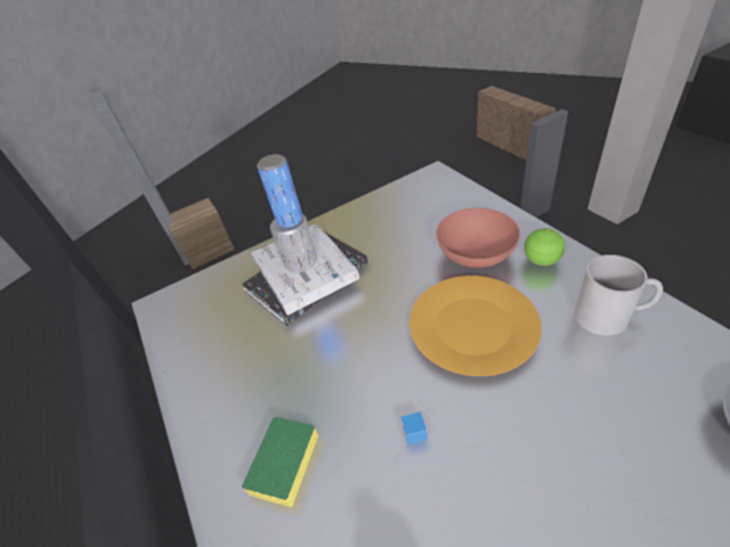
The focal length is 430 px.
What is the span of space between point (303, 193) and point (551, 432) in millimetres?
2296

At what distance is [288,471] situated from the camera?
0.628 meters

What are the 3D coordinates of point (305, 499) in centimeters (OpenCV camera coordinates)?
(-8.7, 33.0, 62.8)

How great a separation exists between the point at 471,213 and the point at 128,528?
0.832m

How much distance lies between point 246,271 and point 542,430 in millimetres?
699

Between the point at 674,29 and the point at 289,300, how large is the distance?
66.88 inches

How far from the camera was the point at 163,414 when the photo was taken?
30.11 inches

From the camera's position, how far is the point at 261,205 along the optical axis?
2.677 metres

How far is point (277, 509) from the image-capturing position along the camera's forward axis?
62.3 cm

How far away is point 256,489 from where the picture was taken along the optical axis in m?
0.616

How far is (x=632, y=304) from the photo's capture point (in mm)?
705

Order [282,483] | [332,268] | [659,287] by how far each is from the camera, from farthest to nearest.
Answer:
[332,268]
[659,287]
[282,483]

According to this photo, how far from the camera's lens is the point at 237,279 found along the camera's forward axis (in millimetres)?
998

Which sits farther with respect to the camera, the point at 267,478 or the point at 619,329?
the point at 619,329

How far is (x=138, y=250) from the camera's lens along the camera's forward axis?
251.7cm

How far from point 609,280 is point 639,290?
9.5 centimetres

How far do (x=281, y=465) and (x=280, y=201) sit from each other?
452 mm

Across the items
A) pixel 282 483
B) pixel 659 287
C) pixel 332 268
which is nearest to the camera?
pixel 282 483

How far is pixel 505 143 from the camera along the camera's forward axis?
8.891 feet

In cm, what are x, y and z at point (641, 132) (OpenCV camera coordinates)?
(115.8, -59.0, 180.2)

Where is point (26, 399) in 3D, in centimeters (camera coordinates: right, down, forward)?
(-144.5, 53.9, 183.9)

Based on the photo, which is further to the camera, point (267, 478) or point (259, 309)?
point (259, 309)

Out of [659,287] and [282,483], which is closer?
[282,483]
